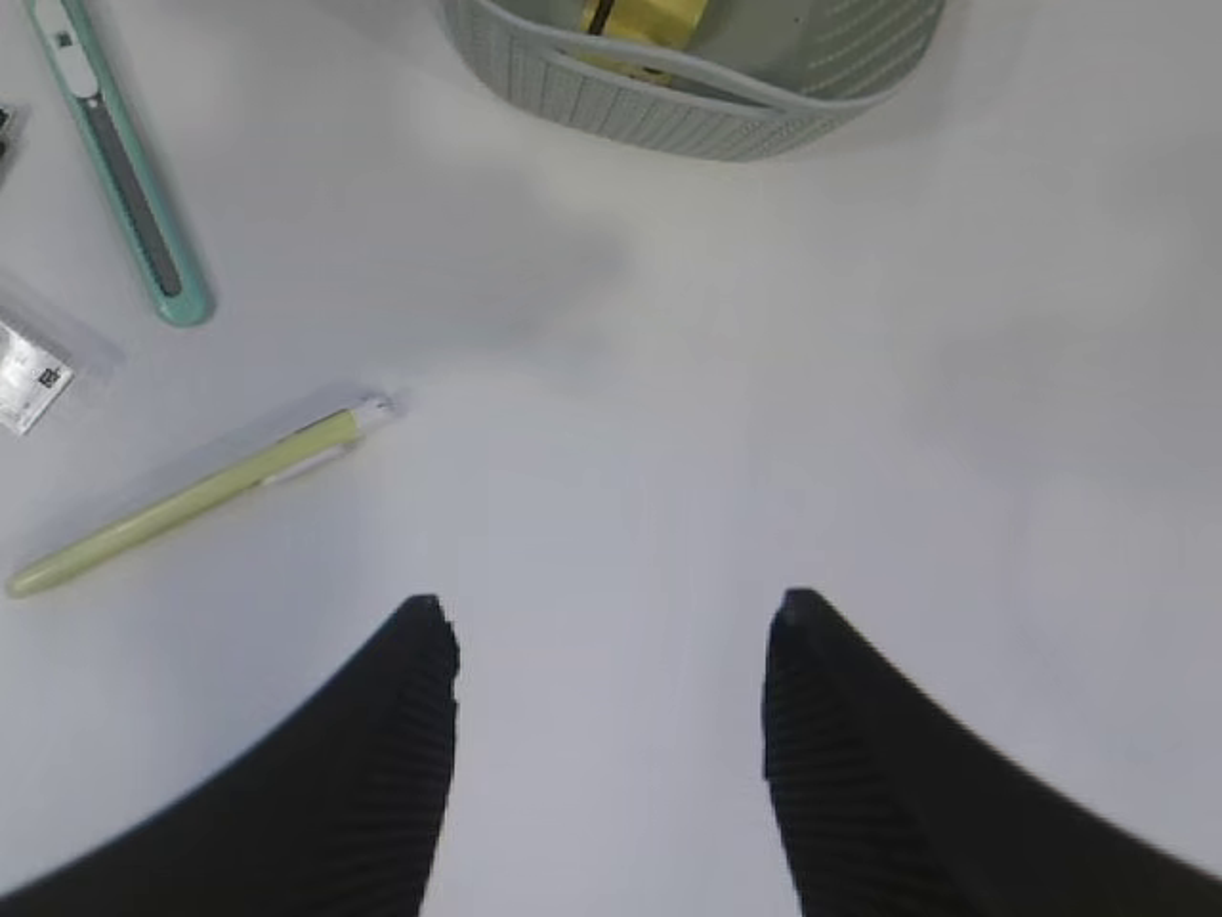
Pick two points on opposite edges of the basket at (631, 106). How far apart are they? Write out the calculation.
Physical size ≈ 13.5 cm
Opposite edges: (482, 81), (902, 81)
Size in pixels = 902 − 482 = 420 px
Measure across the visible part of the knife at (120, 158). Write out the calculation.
Physical size ≈ 1.6 cm
Opposite edges: (96, 169), (145, 148)
Size in pixels = √((145 − 96)² + (169 − 148)²) = 53 px
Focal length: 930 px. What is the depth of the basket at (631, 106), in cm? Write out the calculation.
Depth = focal length × physical size / size in pixels = 930 × 13.5 / 420 = 29.9 cm
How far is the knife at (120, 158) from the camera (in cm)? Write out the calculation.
Depth = focal length × physical size / size in pixels = 930 × 1.6 / 53 = 28.1 cm
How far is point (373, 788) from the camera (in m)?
0.082
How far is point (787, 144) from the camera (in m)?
0.306
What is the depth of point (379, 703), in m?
0.088
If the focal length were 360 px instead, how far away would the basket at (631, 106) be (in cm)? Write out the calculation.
Depth = focal length × physical size / size in pixels = 360 × 13.5 / 420 = 11.6 cm
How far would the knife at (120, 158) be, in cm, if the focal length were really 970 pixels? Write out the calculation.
Depth = focal length × physical size / size in pixels = 970 × 1.6 / 53 = 29.3 cm
